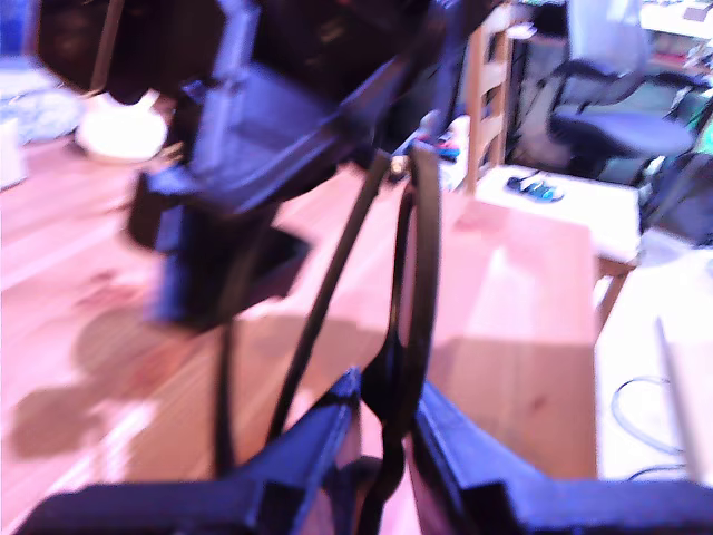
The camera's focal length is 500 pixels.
Q: is point (72,260) further away than 20 centimetres from cam
A: yep
Q: Let me know the depth of point (89,332).
A: Depth: 30.0 centimetres.
Q: What's the depth of point (144,290) in this frame?
A: The depth is 34.5 centimetres.
Q: Which is further into the scene, point (595,244) or point (104,311)?
A: Probably point (595,244).
Q: Is point (311,289) nearer the camera than point (95,52), or is it the reverse?
A: Point (95,52) is nearer the lens.
Q: What distance is there between point (104,311) and point (89,332)?
A: Just about 2.2 centimetres.
